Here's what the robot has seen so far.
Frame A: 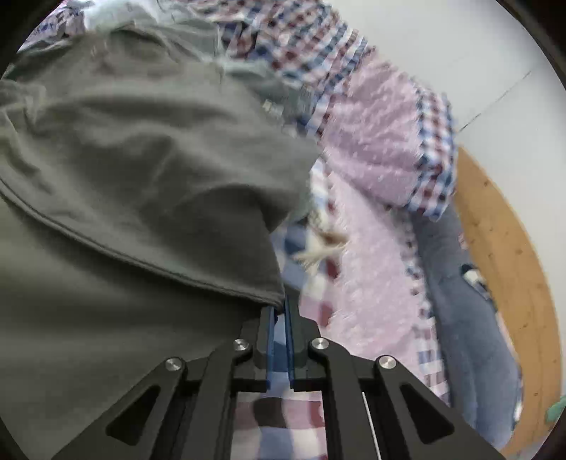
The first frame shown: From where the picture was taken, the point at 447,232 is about 0.503 m away.
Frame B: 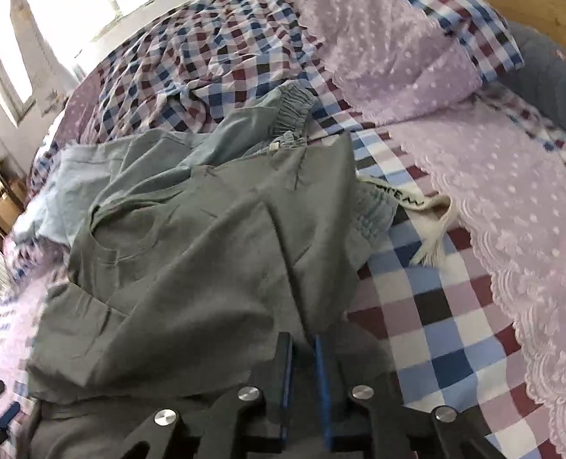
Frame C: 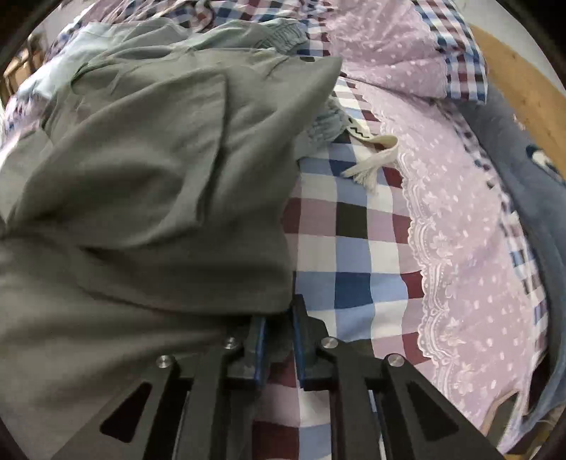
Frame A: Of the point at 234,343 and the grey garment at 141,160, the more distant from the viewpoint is the grey garment at 141,160.
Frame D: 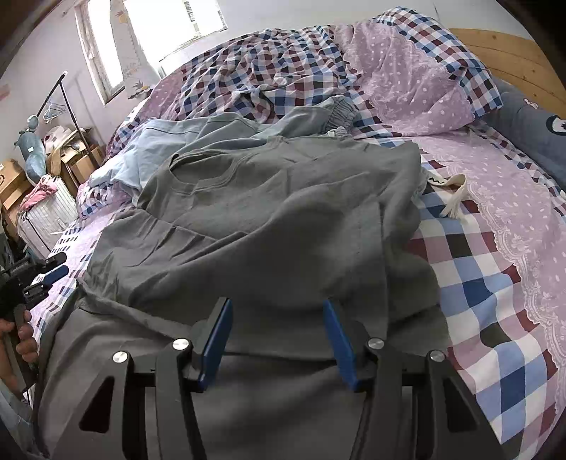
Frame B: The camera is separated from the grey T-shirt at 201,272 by 0.167 m.
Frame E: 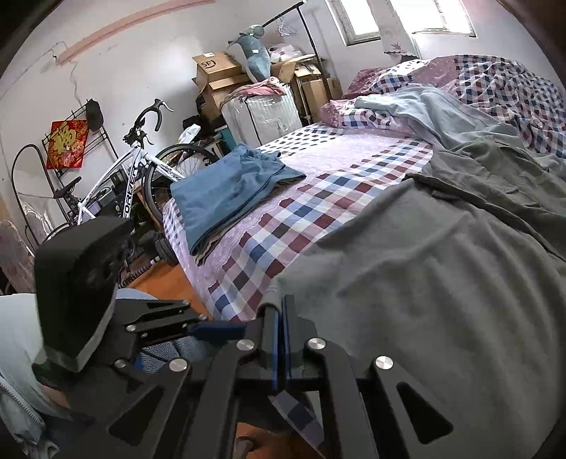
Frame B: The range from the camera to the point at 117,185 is 0.380 m.
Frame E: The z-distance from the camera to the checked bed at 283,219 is 0.341 m.
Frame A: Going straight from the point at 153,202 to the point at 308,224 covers 0.162 m.
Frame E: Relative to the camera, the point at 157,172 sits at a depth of 1.241 m.
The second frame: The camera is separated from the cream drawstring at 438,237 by 0.192 m.
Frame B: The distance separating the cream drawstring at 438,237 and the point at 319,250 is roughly 0.112 m.
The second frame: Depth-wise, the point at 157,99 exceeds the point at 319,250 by 0.324 m.
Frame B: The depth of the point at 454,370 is 0.128 m.
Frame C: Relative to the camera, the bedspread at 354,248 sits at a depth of 0.137 m.
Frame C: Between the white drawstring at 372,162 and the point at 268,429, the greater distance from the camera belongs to the white drawstring at 372,162.
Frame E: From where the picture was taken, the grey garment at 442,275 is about 0.165 m away.
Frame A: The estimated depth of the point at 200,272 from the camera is 0.107 m.
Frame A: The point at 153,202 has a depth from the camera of 0.101 m.
